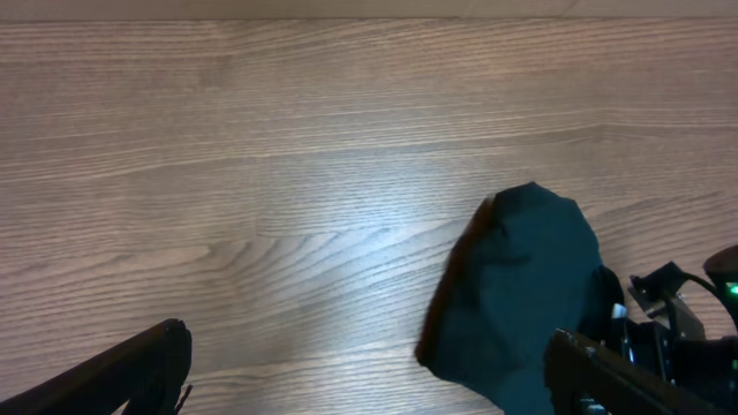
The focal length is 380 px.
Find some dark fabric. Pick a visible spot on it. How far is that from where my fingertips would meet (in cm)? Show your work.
Where the fingertips would meet: at (366, 341), depth ≈ 9.5 cm
Dark fabric: at (536, 286), depth ≈ 38.1 cm
Forward = object depth - fingertip depth = 38.1 - 9.5 = 28.6 cm
Right of the fingertips ≈ 17.1 cm
Down from the fingertips ≈ 4.6 cm
Total distance = sqrt(forward^2 + right^2 + down^2) = sqrt(28.6^2 + 17.1^2 + 4.6^2) = 33.6 cm
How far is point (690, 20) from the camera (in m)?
0.537
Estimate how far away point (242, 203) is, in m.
0.392
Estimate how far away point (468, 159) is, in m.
0.442
